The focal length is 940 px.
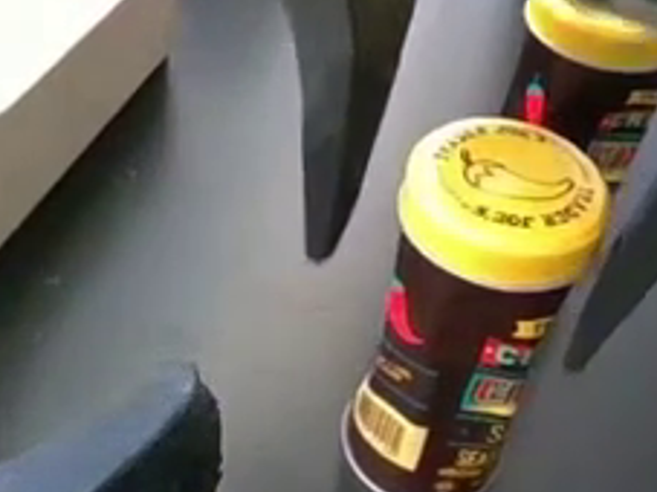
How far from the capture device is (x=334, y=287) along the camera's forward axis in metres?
0.327

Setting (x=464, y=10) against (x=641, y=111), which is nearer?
(x=641, y=111)

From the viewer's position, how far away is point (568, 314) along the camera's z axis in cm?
33.0

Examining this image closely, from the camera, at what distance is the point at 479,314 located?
20.5cm

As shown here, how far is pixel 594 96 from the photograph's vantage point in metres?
0.281

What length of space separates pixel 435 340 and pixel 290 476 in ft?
0.265

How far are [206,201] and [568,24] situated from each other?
0.147 meters

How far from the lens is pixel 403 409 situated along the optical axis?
0.239 metres

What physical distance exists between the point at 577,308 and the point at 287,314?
0.104 meters

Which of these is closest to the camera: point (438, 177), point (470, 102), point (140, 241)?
point (438, 177)

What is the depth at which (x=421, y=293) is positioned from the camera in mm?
211

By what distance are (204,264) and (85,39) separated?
8.5 centimetres

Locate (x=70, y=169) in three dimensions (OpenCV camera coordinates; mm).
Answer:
(-93, -28, 353)

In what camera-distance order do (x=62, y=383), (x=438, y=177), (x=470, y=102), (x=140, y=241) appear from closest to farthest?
(x=438, y=177) < (x=62, y=383) < (x=140, y=241) < (x=470, y=102)

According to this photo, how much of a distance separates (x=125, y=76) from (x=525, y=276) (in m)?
0.223

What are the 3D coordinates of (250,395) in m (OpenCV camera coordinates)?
(-0.023, 0.046, 0.292)

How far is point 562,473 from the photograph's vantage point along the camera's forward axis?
11.21 inches

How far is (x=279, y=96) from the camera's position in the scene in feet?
1.315

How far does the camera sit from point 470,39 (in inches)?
17.85

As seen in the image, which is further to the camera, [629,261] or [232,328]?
[232,328]

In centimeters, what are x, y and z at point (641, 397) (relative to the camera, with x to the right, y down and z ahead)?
(10.6, 5.2, 30.9)

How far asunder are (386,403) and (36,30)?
0.812 feet
